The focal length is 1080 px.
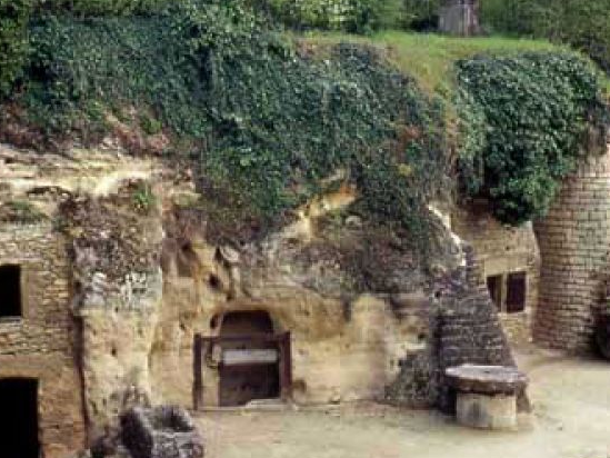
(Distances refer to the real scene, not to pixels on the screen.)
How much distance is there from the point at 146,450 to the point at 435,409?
4.98m

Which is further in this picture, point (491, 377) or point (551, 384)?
point (551, 384)

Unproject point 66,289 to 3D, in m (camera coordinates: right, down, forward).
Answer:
(-3.33, 0.85, 14.95)

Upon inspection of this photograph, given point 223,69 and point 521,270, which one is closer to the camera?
point 223,69

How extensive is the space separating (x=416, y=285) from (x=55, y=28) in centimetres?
669

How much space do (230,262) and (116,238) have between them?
1884 mm

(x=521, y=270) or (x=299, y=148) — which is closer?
(x=299, y=148)

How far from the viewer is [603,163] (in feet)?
69.5

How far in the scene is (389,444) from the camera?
1510 cm

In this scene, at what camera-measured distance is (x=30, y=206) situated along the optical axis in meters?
14.6

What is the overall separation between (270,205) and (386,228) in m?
1.97

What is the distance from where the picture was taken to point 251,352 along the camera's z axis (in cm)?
1679

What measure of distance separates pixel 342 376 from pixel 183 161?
4167 millimetres

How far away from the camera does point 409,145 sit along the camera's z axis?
1732 centimetres

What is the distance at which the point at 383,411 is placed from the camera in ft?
54.2

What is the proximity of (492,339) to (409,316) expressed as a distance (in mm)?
1355

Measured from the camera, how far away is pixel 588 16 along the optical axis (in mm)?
26434

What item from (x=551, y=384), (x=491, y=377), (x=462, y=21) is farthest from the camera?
(x=462, y=21)

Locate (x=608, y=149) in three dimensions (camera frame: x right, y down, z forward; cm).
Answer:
(597, -157, 2139)

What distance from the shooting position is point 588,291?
21126mm

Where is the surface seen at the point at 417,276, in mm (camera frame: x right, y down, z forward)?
(1752, 737, 16898)

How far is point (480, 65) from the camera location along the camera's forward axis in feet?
64.3

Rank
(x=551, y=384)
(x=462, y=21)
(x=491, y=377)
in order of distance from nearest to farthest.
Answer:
1. (x=491, y=377)
2. (x=551, y=384)
3. (x=462, y=21)
